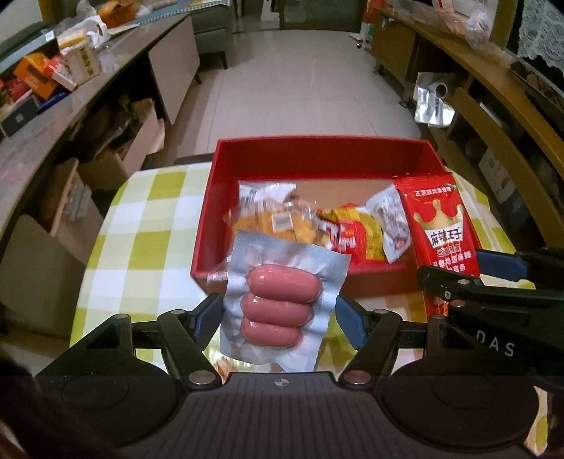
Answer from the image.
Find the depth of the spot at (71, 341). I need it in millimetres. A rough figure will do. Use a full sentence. The distance between the lens and the spot at (71, 341) is 240 millimeters.
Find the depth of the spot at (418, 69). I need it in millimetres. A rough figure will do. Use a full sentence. The distance between the lens and the spot at (418, 69) is 811 millimeters.
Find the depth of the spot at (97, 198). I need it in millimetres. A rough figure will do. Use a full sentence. The distance between the lens and the spot at (97, 198) is 537 millimeters.
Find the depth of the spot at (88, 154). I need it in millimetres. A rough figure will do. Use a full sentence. The distance between the lens and the spot at (88, 154) is 503 millimeters.
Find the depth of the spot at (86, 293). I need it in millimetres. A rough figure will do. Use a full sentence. The distance between the lens and the spot at (86, 293) is 277 millimeters.
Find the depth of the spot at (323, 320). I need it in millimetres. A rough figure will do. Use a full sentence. The distance between the lens and the spot at (323, 320) is 151 millimeters.
